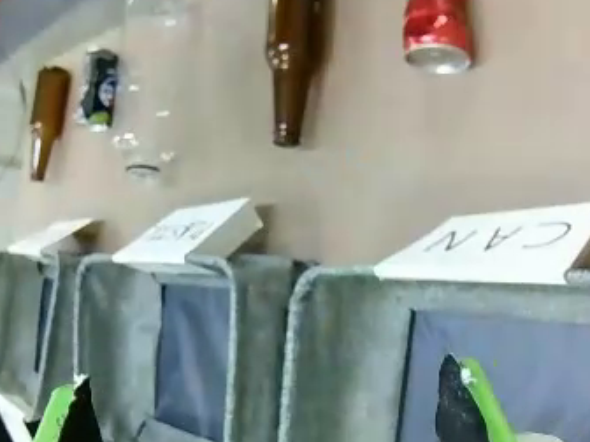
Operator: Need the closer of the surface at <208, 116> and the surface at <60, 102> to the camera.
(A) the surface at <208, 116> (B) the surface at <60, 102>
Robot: A
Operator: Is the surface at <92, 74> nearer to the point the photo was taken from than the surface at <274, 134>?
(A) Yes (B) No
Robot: B
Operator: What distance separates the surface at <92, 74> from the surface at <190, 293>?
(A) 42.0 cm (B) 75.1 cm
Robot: A
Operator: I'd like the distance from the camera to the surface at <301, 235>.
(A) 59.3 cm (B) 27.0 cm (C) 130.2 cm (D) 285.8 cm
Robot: A
